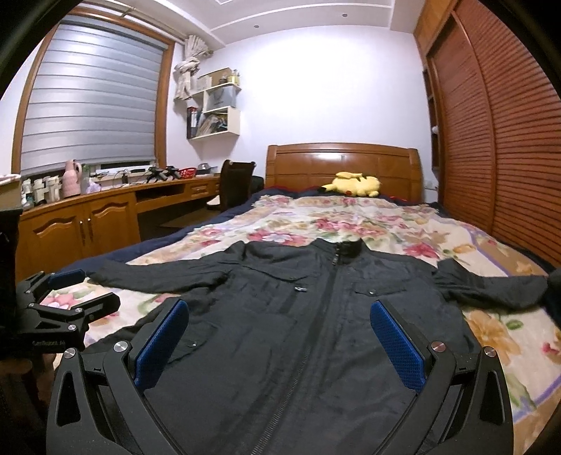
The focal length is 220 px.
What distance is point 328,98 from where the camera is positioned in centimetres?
182.3

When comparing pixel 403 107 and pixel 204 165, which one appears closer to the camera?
pixel 403 107

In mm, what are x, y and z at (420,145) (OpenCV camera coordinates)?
(1355, -827, 1654)

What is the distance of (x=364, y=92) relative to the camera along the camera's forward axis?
67.06 inches

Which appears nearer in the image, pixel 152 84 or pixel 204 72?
pixel 152 84

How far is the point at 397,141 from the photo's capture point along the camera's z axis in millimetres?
1724

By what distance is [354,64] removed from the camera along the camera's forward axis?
5.389 feet

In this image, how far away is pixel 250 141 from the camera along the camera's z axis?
6.989ft

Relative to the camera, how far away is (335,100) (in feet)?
5.931

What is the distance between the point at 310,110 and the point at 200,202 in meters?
1.370

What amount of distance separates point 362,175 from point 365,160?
0.157 m

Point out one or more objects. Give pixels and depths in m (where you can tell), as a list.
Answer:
- floral bedspread [368, 220]
- blinded window [94, 102]
- wooden headboard [344, 164]: 1.854 m
- wooden desk [105, 207]
- yellow plush toy [354, 184]: 1.686 m

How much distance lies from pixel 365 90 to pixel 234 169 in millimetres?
1500

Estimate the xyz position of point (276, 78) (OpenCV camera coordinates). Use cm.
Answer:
(-2.3, -160.4, 189.7)

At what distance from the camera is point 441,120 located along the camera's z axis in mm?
1088

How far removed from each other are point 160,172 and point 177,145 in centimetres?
63.3

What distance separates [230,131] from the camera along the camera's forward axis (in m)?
2.016
